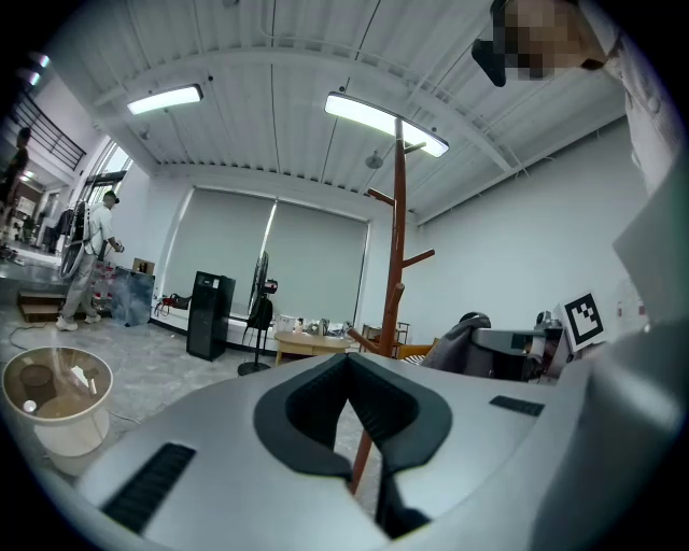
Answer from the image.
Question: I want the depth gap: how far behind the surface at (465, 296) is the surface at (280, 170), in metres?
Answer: ~0.41 m

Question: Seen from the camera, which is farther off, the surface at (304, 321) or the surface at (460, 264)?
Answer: the surface at (304, 321)

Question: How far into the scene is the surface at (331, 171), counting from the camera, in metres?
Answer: ~2.30 m

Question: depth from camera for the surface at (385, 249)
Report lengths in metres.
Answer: ~2.90 m

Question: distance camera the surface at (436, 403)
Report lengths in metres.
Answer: ~0.06 m

